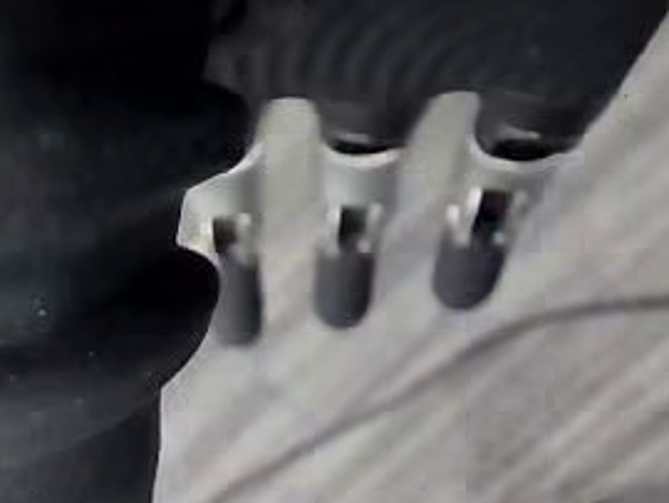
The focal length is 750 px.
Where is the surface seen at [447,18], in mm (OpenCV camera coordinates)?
(10, -20, 71)

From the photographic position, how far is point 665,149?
55.8cm

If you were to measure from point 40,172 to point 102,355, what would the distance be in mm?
14

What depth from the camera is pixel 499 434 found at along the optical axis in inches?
20.76

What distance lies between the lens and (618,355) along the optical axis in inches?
20.61

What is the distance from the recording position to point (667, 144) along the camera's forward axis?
0.558 meters

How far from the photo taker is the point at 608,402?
1.689 ft

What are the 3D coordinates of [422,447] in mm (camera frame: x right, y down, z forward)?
(65, 144, 540)

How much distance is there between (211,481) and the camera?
57.5 cm

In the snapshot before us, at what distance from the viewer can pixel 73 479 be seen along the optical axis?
0.059 metres

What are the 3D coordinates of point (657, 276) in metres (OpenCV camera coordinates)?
(0.221, 0.019, 0.533)

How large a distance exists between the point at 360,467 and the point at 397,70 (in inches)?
19.83

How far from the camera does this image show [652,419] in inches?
19.83

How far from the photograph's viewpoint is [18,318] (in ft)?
0.168
